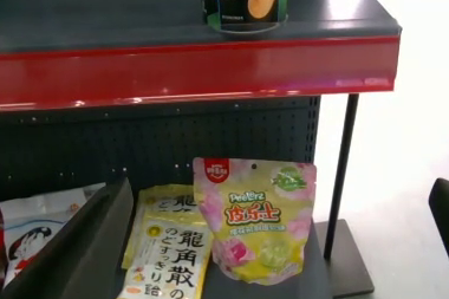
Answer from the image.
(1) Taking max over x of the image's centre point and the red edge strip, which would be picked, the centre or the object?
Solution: The centre
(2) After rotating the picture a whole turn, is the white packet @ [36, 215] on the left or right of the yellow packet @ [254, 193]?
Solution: Left
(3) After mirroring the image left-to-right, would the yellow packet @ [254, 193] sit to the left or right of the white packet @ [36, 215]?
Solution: Left
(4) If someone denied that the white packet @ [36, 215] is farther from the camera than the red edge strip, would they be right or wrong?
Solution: Wrong
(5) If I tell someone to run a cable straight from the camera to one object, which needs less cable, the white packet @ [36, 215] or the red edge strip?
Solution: The red edge strip
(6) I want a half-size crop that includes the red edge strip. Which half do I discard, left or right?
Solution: Right
